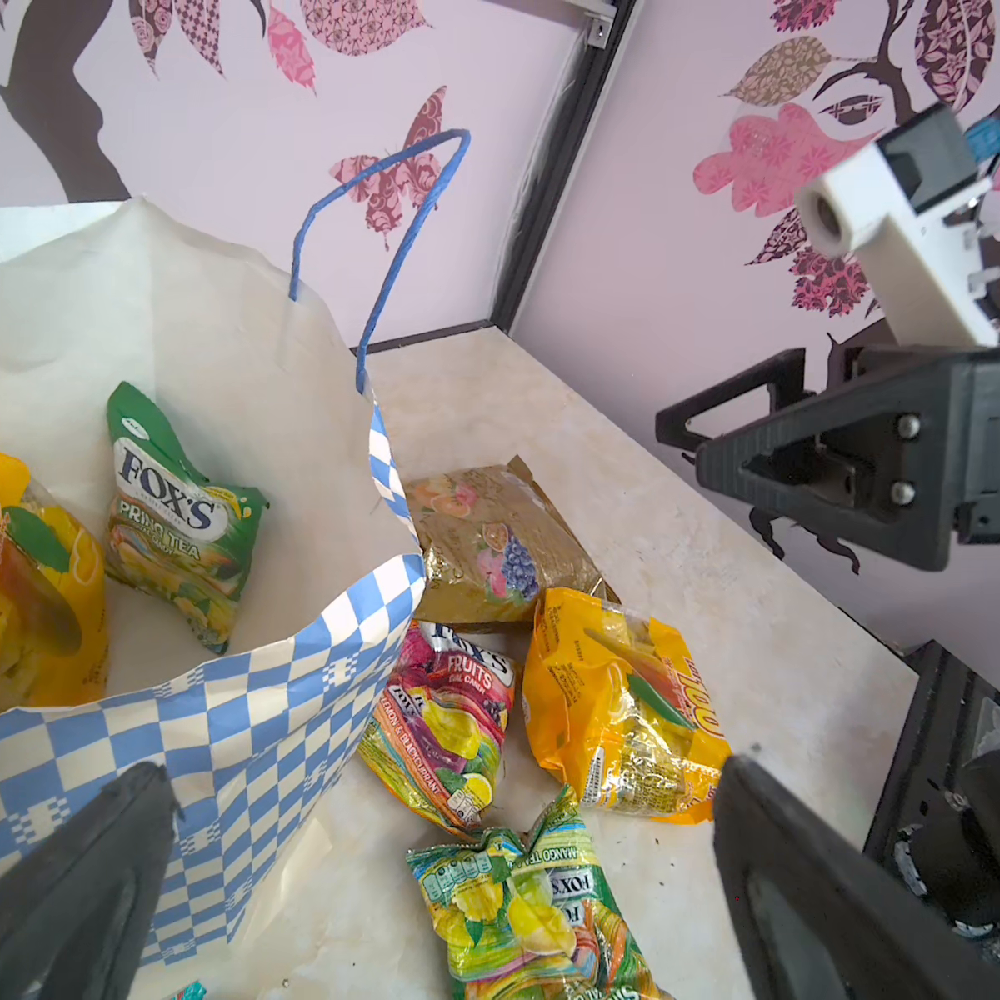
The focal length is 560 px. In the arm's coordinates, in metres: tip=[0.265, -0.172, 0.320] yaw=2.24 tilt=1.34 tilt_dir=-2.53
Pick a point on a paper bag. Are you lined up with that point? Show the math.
Paper bag: pixel (232, 719)
Going straight down, the gripper lands: below the picture
Gap right in the picture ≈ -0.042 m
Gap up in the picture ≈ 0.041 m
Picture right, in the arm's axes = (cos(yaw), sin(yaw)) = (cos(2.24), sin(2.24)) = (-0.620, 0.784)
Picture up, in the arm's axes = (-sin(yaw), cos(yaw)) = (-0.784, -0.620)
Move = gap right × picture right + gap up × picture up = -0.042 × (-0.620, 0.784) + 0.041 × (-0.784, -0.620) = (-0.006, -0.058) m
New position = tip + move = (0.265, -0.172) + (-0.006, -0.058) = (0.259, -0.230) m
Length of the move = √((-0.006)² + (-0.058)²) = 0.058 m
Lined up (within 0.02 m)? 0.058 ≥ 0.02, so no
